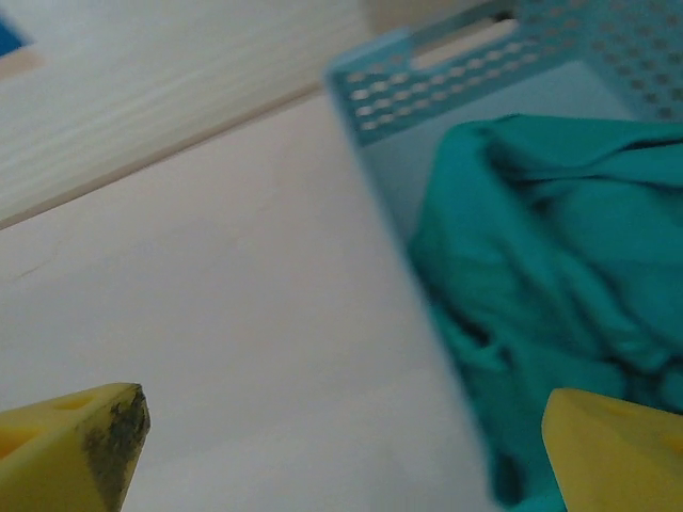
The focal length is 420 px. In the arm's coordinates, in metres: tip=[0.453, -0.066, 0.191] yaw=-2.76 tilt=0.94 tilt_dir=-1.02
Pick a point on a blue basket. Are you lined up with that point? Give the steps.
Blue basket: at (428, 63)
Spot straight below the gripper: (412, 440)
Gap right in the image: about 0.035 m
Gap up in the image: about 0.250 m
Image right, in the arm's axes = (cos(yaw), sin(yaw)) = (cos(-2.76), sin(-2.76)) = (-0.928, -0.372)
Image up, in the arm's axes = (-sin(yaw), cos(yaw)) = (0.372, -0.928)
Move = gap right * image right + gap up * image up = 0.035 * (-0.928, -0.372) + 0.250 * (0.372, -0.928) = (0.061, -0.245) m
Goal = tip + move = (0.453, -0.066) + (0.061, -0.245) = (0.514, -0.311) m
Distance to move = sqrt(0.061^2 + (-0.245)^2) = 0.252 m
Lined up (within 0.02 m)? 0.252 >= 0.02, so no
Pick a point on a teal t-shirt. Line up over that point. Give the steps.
Teal t-shirt: at (555, 245)
Spot straight below the gripper: (412, 440)
Gap right in the image: about 0.077 m
Gap up in the image: about 0.076 m
Image right, in the arm's axes = (cos(yaw), sin(yaw)) = (cos(-2.76), sin(-2.76)) = (-0.928, -0.372)
Image up, in the arm's axes = (-sin(yaw), cos(yaw)) = (0.372, -0.928)
Move = gap right * image right + gap up * image up = 0.077 * (-0.928, -0.372) + 0.076 * (0.372, -0.928) = (-0.043, -0.099) m
Goal = tip + move = (0.453, -0.066) + (-0.043, -0.099) = (0.410, -0.165) m
Distance to move = sqrt((-0.043)^2 + (-0.099)^2) = 0.108 m
Already lined up (within 0.02 m)? 0.108 >= 0.02, so no
